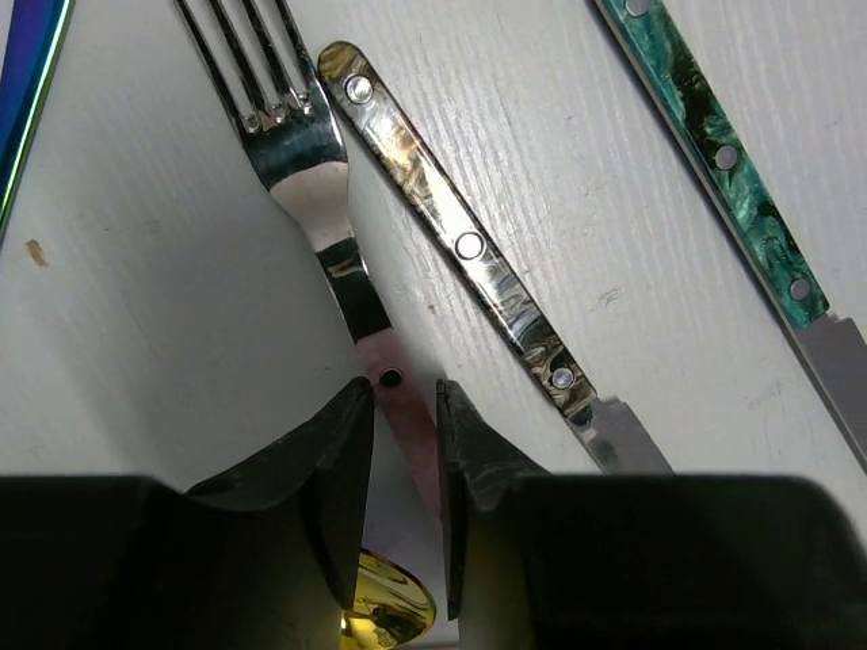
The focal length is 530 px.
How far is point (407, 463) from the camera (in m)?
0.16
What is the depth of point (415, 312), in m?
0.15
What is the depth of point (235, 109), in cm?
12.9
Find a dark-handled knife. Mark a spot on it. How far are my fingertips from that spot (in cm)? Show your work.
Where the fingertips would meet: at (404, 390), depth ≈ 14.9 cm
Dark-handled knife: at (606, 427), depth ≈ 16.2 cm
Forward = object depth - fingertip depth = 16.2 - 14.9 = 1.3 cm
Right of the fingertips ≈ 6.1 cm
Down from the fingertips ≈ 1.3 cm
Total distance = sqrt(forward^2 + right^2 + down^2) = sqrt(1.3^2 + 6.1^2 + 1.3^2) = 6.4 cm
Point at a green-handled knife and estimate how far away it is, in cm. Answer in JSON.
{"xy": [832, 348], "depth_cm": 16.3}
